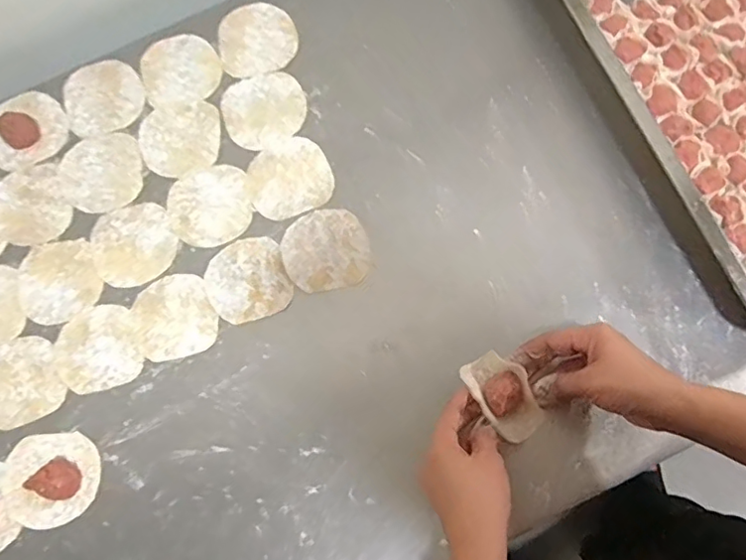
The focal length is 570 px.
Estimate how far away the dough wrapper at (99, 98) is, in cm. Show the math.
Edge pixels: (62, 98), (146, 98)
Actual size ≈ 8.3 cm
Apparent size = 146 - 62 = 84 px
Depth = focal length · actual size / apparent size = 570 · 8.3 / 84 = 56.3 cm
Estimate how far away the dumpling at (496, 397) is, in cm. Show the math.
Edge pixels: (483, 355), (527, 439)
Actual size ≈ 8.1 cm
Apparent size = √((527 - 483)² + (439 - 355)²) = 95 px
Depth = focal length · actual size / apparent size = 570 · 8.1 / 95 = 48.6 cm
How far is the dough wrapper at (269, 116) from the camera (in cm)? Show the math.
Edge pixels: (224, 127), (304, 92)
Actual size ≈ 8.6 cm
Apparent size = √((304 - 224)² + (127 - 92)²) = 87 px
Depth = focal length · actual size / apparent size = 570 · 8.6 / 87 = 56.3 cm
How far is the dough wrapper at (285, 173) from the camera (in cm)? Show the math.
Edge pixels: (250, 196), (329, 164)
Actual size ≈ 8.3 cm
Apparent size = √((329 - 250)² + (196 - 164)²) = 85 px
Depth = focal length · actual size / apparent size = 570 · 8.3 / 85 = 55.7 cm
